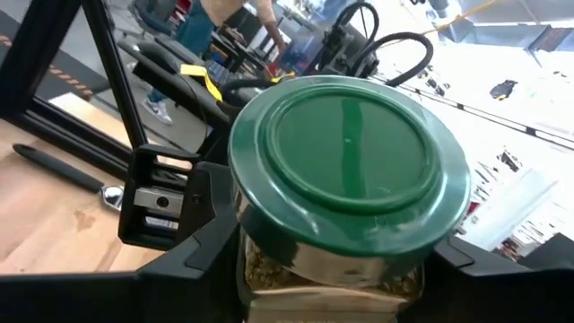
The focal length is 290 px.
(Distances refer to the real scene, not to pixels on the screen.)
From point (401, 294) to point (225, 241) it is 4.3 centimetres.
Of point (71, 221) and point (297, 165), the more distant from the viewpoint is point (71, 221).
distance from point (297, 165) to point (424, 121) is roughly 3.5 centimetres
The segment joining point (246, 213) and point (276, 216) has a length of 0.8 centimetres.
The range from the camera to point (424, 121) is 7.1 centimetres.
The depth at point (401, 294) is 6.8 centimetres.
The estimated depth of point (276, 216) from the camera is 5.4 centimetres.
